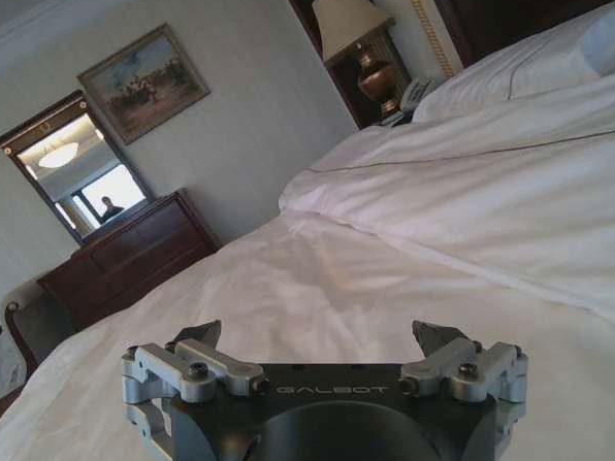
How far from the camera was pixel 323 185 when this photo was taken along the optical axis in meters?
1.040

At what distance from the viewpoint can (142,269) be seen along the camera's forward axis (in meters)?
2.855

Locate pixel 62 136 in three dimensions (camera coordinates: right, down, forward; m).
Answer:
(-1.848, -0.709, 2.997)

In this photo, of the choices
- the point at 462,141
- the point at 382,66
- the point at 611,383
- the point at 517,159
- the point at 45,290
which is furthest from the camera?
the point at 45,290

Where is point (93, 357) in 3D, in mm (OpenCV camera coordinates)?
(-565, 335, 1044)

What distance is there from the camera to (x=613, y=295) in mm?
295

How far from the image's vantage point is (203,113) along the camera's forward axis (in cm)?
323.0

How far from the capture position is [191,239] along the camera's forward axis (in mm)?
2901

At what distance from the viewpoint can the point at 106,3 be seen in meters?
2.956

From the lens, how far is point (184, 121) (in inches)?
126.18

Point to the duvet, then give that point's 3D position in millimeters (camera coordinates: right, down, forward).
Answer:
(365,285), at (84, 79, 588)

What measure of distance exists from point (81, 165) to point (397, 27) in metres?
2.463

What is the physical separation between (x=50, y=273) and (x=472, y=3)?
2.929m

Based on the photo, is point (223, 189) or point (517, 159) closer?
point (517, 159)

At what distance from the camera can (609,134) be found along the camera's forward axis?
0.399m

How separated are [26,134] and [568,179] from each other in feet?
11.449

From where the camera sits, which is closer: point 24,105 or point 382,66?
point 382,66

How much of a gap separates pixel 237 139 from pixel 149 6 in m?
1.171
